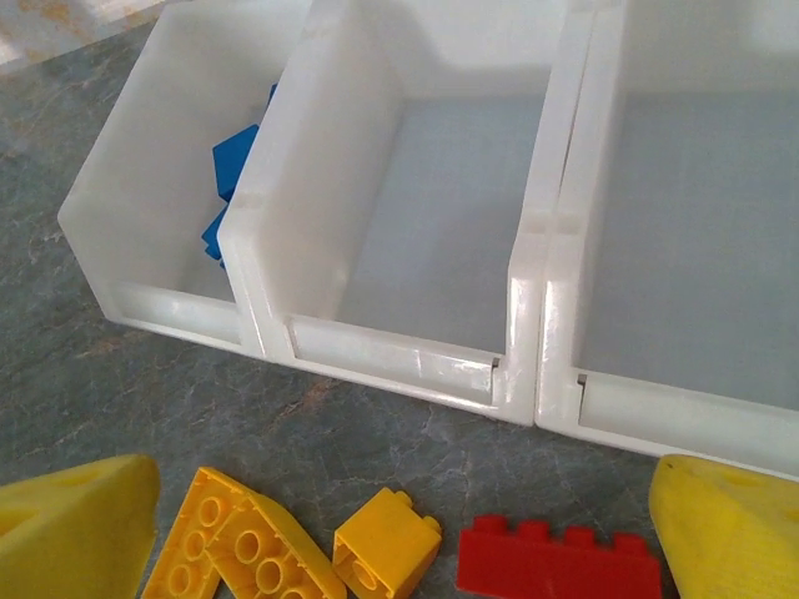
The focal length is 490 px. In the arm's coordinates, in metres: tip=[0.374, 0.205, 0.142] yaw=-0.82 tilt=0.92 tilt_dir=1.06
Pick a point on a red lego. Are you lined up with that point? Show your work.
Red lego: at (522, 564)
Where the gripper would land if lowered straight down: (519, 492)
Gap right in the image ≈ 0.004 m
Gap up in the image ≈ -0.023 m
Image right, in the arm's axes = (cos(yaw), sin(yaw)) = (cos(-0.82), sin(-0.82)) = (0.682, -0.731)
Image up, in the arm's axes = (-sin(yaw), cos(yaw)) = (0.731, 0.682)
Move = gap right × image right + gap up × image up = 0.004 × (0.682, -0.731) + (-0.023) × (0.731, 0.682) = (-0.014, -0.019) m
New position = tip + move = (0.374, 0.205) + (-0.014, -0.019) = (0.360, 0.186) m
Length of the move = √((-0.014)² + (-0.019)²) = 0.024 m
Lined up (within 0.02 m)? 0.024 ≥ 0.02, so no
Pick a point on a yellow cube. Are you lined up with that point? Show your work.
Yellow cube: at (387, 545)
Where the gripper would land if lowered straight down: (519, 492)
Gap right in the image ≈ -0.047 m
Gap up in the image ≈ -0.019 m
Image right, in the arm's axes = (cos(yaw), sin(yaw)) = (cos(-0.82), sin(-0.82)) = (0.682, -0.731)
Image up, in the arm's axes = (-sin(yaw), cos(yaw)) = (0.731, 0.682)
Move = gap right × image right + gap up × image up = -0.047 × (0.682, -0.731) + (-0.019) × (0.731, 0.682) = (-0.046, 0.021) m
New position = tip + move = (0.374, 0.205) + (-0.046, 0.021) = (0.328, 0.226) m
Length of the move = √((-0.046)² + 0.021²) = 0.051 m
Lined up (within 0.02 m)? 0.051 ≥ 0.02, so no
